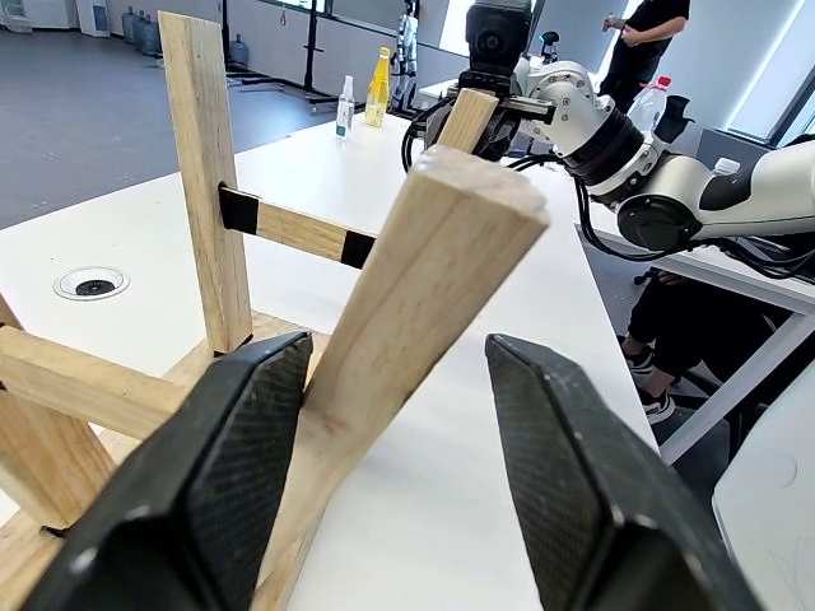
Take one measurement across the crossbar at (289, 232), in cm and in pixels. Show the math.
Actual size ≈ 2.0 cm
Edge pixels: (285, 245), (296, 212)
Size in the image = √((296 - 285)² + (245 - 212)²) = 35 px
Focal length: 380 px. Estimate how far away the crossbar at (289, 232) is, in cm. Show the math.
Depth = focal length · actual size / size in the image = 380 · 2.0 / 35 = 21.7 cm
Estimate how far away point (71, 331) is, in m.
0.318
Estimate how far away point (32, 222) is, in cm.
41.7
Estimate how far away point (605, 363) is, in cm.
45.2
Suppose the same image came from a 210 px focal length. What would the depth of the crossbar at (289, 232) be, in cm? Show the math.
Depth = focal length · actual size / size in the image = 210 · 2.0 / 35 = 12.0 cm
